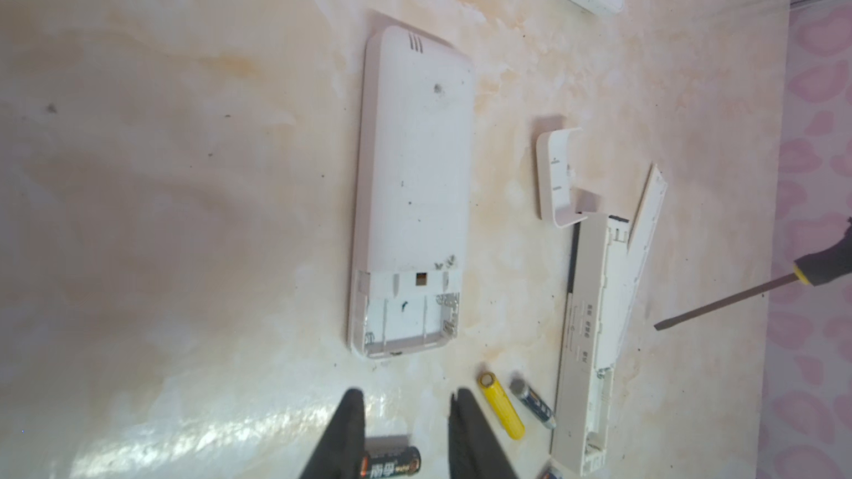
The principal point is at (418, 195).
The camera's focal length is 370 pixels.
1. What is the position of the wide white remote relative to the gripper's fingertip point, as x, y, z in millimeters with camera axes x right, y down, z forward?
(3, -55, 57)
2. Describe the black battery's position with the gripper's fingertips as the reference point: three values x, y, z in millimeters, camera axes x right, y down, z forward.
(-6, 57, 66)
